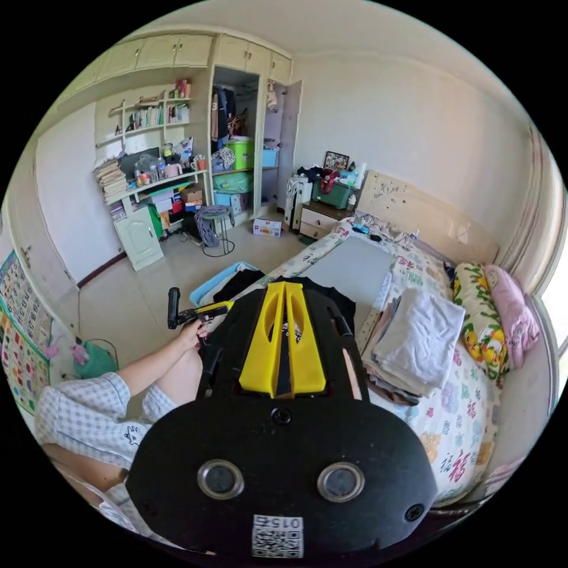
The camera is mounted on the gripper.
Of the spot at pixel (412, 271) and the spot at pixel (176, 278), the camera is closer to the spot at pixel (412, 271).
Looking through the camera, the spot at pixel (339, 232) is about 2.41 meters away.
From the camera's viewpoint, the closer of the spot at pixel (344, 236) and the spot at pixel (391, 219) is the spot at pixel (344, 236).
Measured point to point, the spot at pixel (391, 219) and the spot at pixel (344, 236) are 1.42 meters apart.
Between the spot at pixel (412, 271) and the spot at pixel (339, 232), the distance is 1.20 meters.
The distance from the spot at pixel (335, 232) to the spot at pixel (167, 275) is 2.90 meters.
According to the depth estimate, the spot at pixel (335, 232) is 2.41 meters from the camera.
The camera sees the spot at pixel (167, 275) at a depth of 2.52 meters.
